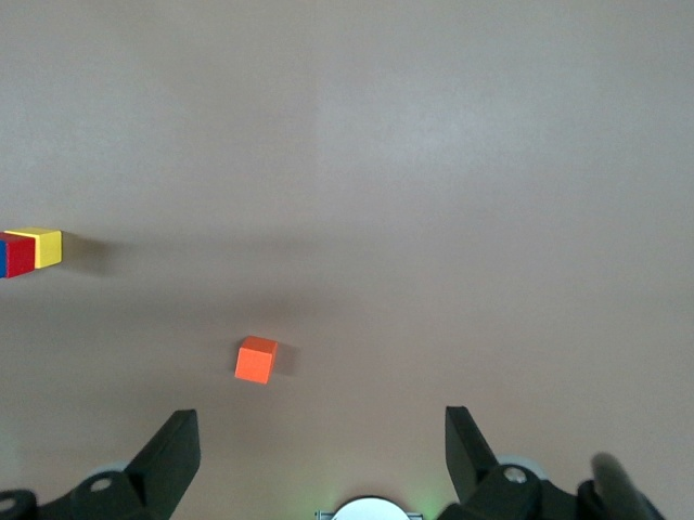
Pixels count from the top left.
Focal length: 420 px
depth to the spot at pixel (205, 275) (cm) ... 64.5
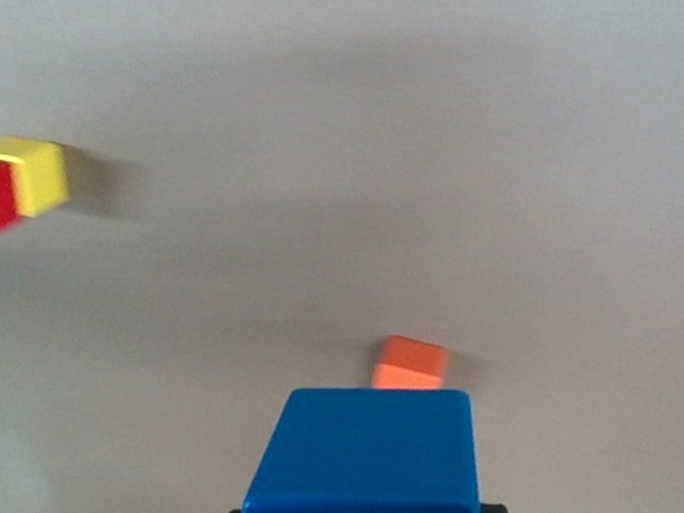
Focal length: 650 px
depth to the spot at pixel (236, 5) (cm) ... 49.1
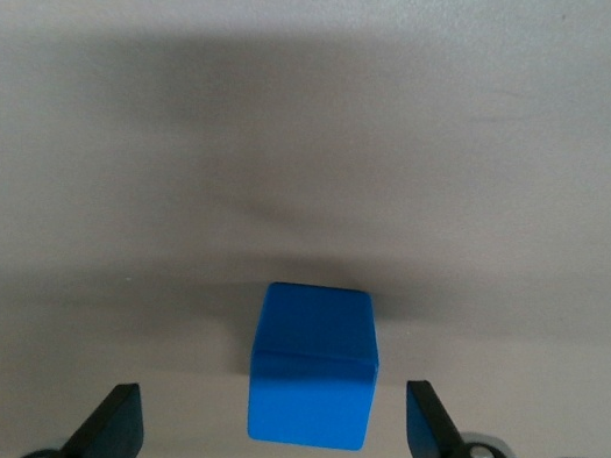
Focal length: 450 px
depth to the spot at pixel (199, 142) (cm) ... 18.4
